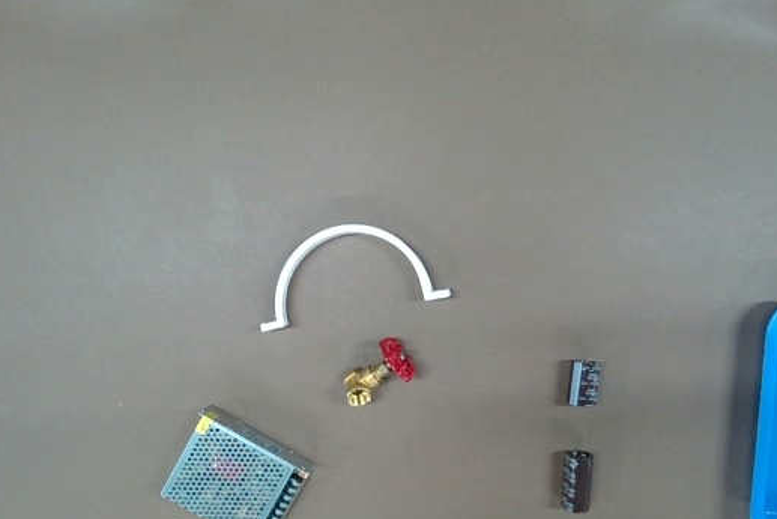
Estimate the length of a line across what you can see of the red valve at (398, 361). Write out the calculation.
Physical span ≈ 5.1 cm
Edge pixels: (383, 339), (411, 380)
Span in the image = √((411 − 383)² + (380 − 339)²) = 50 px
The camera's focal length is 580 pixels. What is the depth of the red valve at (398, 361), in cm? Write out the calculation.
Distance from the camera = focal length × physical span ÷ span in the image = 580 × 5.1 ÷ 50 = 59.2 cm
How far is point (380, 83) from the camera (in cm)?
60.7
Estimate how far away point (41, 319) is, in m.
0.63
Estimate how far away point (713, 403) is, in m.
0.64
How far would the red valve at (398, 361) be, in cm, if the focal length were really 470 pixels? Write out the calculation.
Distance from the camera = focal length × physical span ÷ span in the image = 470 × 5.1 ÷ 50 = 47.9 cm
